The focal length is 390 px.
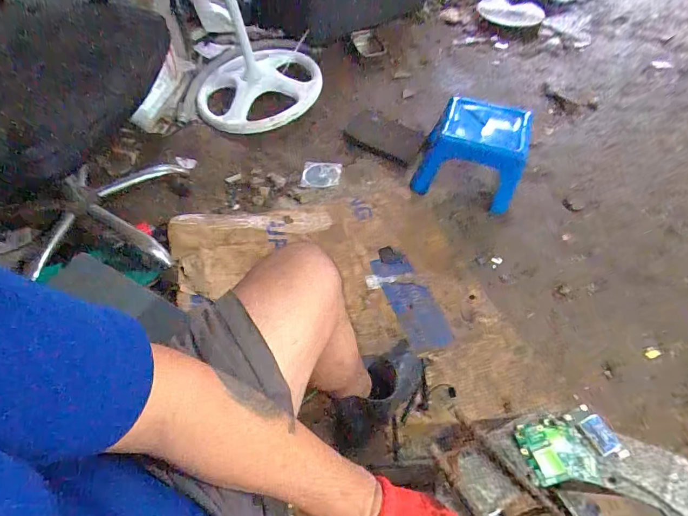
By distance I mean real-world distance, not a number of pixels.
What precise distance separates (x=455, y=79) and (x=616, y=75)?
0.63 meters

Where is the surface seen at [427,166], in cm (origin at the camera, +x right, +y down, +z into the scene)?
(25.2, -28.7, 125.0)

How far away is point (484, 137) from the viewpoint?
1.19 metres

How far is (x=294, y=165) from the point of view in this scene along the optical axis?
1276mm

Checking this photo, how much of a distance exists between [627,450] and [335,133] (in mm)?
1306

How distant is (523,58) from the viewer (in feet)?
5.98

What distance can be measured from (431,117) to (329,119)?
42.4cm

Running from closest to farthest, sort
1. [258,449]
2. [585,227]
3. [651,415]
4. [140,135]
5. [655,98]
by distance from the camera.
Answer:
[258,449] < [651,415] < [140,135] < [585,227] < [655,98]

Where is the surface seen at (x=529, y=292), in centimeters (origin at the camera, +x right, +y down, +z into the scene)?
(49.7, 9.3, 112.1)

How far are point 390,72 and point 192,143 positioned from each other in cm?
79.6

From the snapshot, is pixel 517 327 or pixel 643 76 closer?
pixel 517 327

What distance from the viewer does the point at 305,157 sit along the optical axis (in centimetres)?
128.1

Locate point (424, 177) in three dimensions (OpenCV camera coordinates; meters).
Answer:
(0.247, -0.255, 1.259)

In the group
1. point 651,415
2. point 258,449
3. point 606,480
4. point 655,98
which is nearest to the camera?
point 258,449

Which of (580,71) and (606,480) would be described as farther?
(580,71)

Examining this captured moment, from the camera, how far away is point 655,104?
1615 mm

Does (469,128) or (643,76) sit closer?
(469,128)

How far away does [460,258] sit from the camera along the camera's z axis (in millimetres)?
1155

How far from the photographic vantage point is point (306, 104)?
4.321ft

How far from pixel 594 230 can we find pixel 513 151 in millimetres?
363

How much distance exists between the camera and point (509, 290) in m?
1.12

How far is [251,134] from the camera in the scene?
1.27 meters

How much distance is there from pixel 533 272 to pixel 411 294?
385 mm
